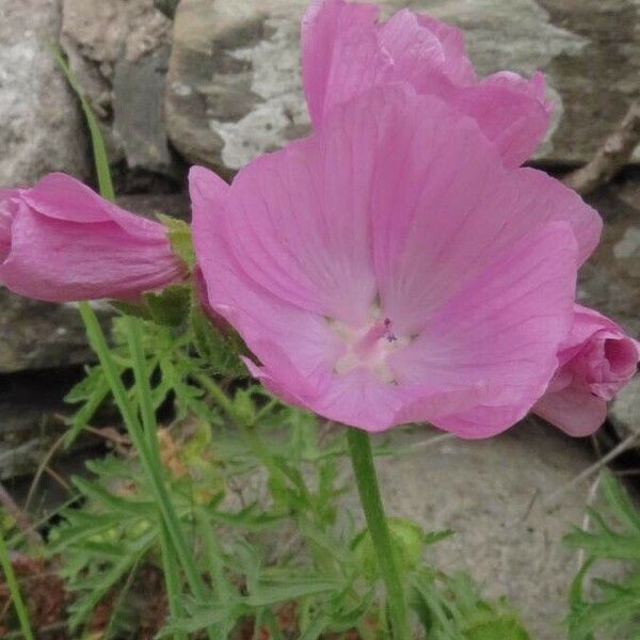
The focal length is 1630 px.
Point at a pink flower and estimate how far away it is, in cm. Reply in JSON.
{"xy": [395, 267], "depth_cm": 21.5}
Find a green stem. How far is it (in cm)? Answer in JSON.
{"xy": [156, 459], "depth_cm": 25.7}
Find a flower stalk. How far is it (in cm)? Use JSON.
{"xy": [379, 529], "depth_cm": 21.2}
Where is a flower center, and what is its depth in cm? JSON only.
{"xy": [368, 348], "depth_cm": 21.6}
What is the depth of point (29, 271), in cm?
20.3
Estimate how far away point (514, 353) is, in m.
0.198
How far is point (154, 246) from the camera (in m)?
0.208
